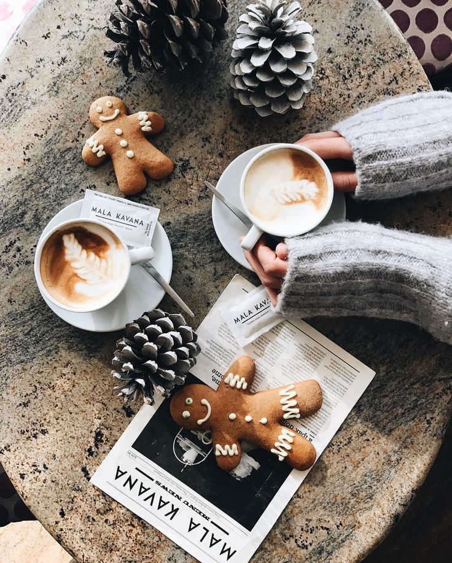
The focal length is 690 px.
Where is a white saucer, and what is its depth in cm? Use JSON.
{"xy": [132, 291], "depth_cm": 75.5}
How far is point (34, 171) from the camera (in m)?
0.79
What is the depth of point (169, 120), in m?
0.79
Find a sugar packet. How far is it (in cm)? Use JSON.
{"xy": [121, 217], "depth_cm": 77.1}
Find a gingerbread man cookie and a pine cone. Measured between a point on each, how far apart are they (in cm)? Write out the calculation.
Gingerbread man cookie: pixel (249, 415), depth ~ 75.6 cm
Pine cone: pixel (154, 355), depth ~ 72.0 cm
Difference across the image ~ 12.2 cm
Depth difference = 75.6 - 72.0 = 3.6 cm
Distance = sqrt(difference across the image**2 + depth difference**2) = sqrt(12.2**2 + 3.6**2) = 12.7 cm
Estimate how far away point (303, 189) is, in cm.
73.6
